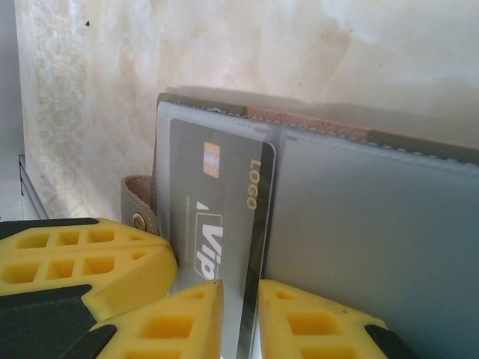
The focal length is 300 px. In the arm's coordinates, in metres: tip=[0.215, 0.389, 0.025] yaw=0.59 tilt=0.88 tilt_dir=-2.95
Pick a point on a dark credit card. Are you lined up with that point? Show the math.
Dark credit card: at (221, 171)
Spot straight below the gripper: (250, 289)
Error right in the image ≈ -0.013 m
Error up in the image ≈ 0.038 m
Image right, in the arm's axes = (cos(yaw), sin(yaw)) = (cos(0.59), sin(0.59)) = (0.831, 0.556)
Image up, in the arm's axes = (-sin(yaw), cos(yaw)) = (-0.556, 0.831)
Move = error right × image right + error up × image up = -0.013 × (0.831, 0.556) + 0.038 × (-0.556, 0.831) = (-0.032, 0.024) m
Goal = tip + move = (0.215, 0.389) + (-0.032, 0.024) = (0.183, 0.413) m
Distance to move = √((-0.032)² + 0.024²) = 0.040 m
Lined up (within 0.02 m)? 0.040 ≥ 0.02, so no
